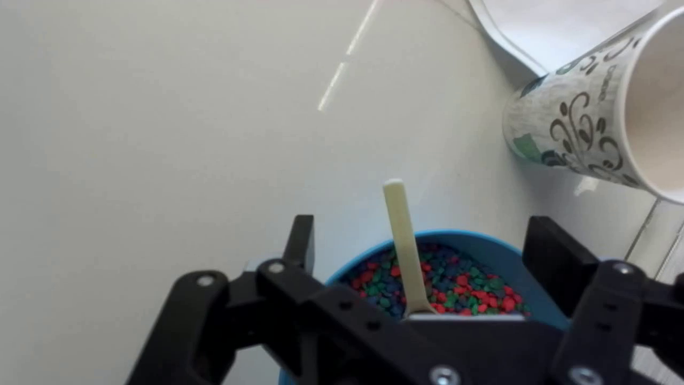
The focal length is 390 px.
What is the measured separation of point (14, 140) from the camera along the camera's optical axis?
23.0 cm

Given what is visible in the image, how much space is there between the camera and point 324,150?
0.856 feet

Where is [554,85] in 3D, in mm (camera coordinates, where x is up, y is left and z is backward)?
(63, -121, -226)

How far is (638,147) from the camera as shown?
9.40 inches

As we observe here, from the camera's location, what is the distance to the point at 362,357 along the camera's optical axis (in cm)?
7.9

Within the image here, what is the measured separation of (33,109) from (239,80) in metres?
0.119

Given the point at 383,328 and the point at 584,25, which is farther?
the point at 584,25

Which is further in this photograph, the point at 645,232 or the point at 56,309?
the point at 645,232

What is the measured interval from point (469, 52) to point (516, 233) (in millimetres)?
134

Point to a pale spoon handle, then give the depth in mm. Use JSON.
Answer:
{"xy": [405, 240], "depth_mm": 185}

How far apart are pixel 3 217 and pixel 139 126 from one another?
0.095m

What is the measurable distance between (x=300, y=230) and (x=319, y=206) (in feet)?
0.406

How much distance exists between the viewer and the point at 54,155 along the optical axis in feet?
0.768

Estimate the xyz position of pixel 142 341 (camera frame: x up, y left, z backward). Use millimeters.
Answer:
(-96, 132, -255)

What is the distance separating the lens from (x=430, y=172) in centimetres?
27.5

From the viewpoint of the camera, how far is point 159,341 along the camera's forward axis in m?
0.086

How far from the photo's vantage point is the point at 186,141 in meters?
0.246

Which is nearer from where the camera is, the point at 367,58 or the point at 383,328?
the point at 383,328
